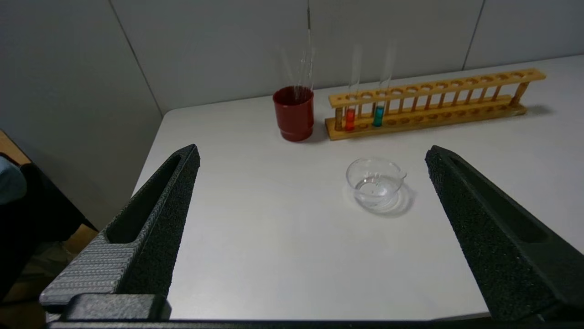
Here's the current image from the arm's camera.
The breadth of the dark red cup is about 2.8in.
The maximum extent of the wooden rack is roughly 15.4in.
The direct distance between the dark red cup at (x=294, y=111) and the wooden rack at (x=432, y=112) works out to 11.3in.
